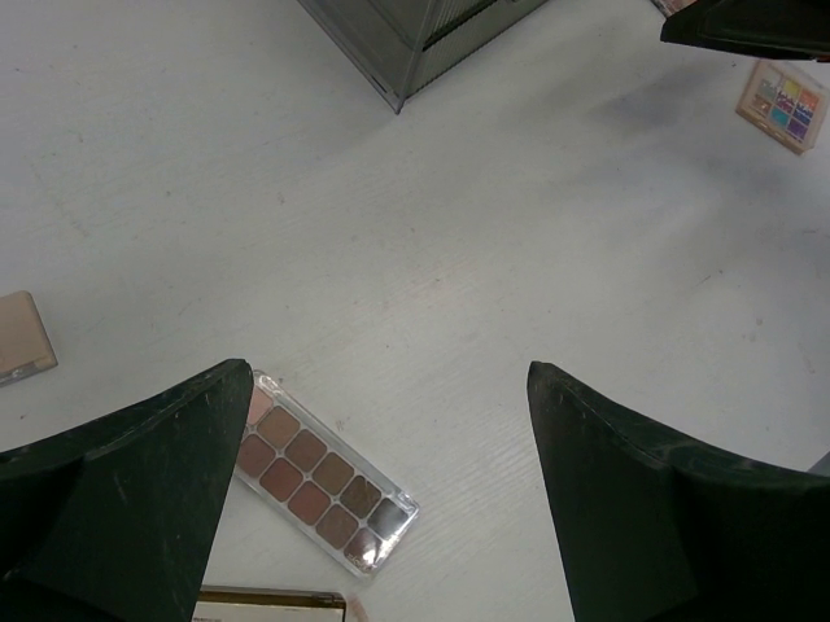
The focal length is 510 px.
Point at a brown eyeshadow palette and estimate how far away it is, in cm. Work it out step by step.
Location: (318, 473)
Edges: (279, 513), (341, 441)
Size in pixels = sqrt((341 - 279)**2 + (513 - 441)**2) = 95 px
Real size ~ 5.2 cm
Distance from the camera = focal length * real size / size in pixels = 510 * 5.2 / 95 = 27.9 cm
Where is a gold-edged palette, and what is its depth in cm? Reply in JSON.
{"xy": [272, 601], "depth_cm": 27.1}
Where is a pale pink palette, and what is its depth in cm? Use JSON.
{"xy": [21, 336], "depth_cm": 27.5}
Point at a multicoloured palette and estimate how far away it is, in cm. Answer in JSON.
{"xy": [782, 104], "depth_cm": 44.5}
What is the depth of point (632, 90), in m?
0.42
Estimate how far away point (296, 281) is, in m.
0.32
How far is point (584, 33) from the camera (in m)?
0.42
